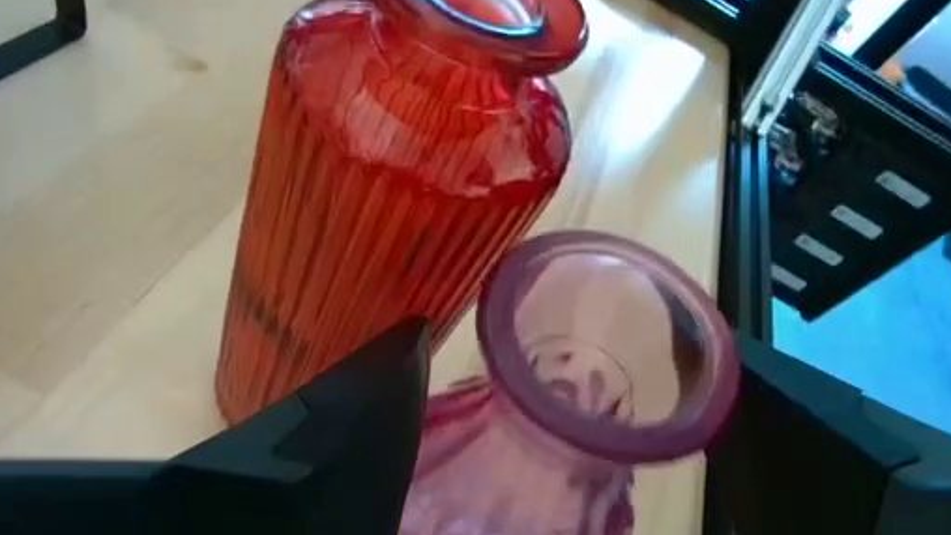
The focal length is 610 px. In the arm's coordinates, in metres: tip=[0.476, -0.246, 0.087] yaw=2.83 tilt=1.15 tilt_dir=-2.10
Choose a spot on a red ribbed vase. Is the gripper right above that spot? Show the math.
Red ribbed vase: at (392, 189)
Going straight down, the gripper lands at: (553, 339)
Gap right in the picture ≈ -0.037 m
Gap up in the picture ≈ 0.002 m
Picture right, in the arm's axes = (cos(yaw), sin(yaw)) = (cos(2.83), sin(2.83)) = (-0.952, 0.307)
Picture up, in the arm's axes = (-sin(yaw), cos(yaw)) = (-0.307, -0.952)
Move = gap right × picture right + gap up × picture up = -0.037 × (-0.952, 0.307) + 0.002 × (-0.307, -0.952) = (0.035, -0.013) m
Goal = tip + move = (0.476, -0.246) + (0.035, -0.013) = (0.511, -0.259) m
Distance to move = √(0.035² + (-0.013)²) = 0.037 m
Lined up (within 0.02 m)? 0.037 ≥ 0.02, so no
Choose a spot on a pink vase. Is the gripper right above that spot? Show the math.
Pink vase: at (605, 350)
Going straight down, the gripper lands at: (553, 339)
Gap right in the picture ≈ -0.004 m
Gap up in the picture ≈ -0.015 m
Picture right, in the arm's axes = (cos(yaw), sin(yaw)) = (cos(2.83), sin(2.83)) = (-0.952, 0.307)
Picture up, in the arm's axes = (-sin(yaw), cos(yaw)) = (-0.307, -0.952)
Move = gap right × picture right + gap up × picture up = -0.004 × (-0.952, 0.307) + (-0.015) × (-0.307, -0.952) = (0.008, 0.013) m
Goal = tip + move = (0.476, -0.246) + (0.008, 0.013) = (0.484, -0.233) m
Distance to move = √(0.008² + 0.013²) = 0.015 m
Lined up (within 0.02 m)? 0.015 < 0.02, so yes
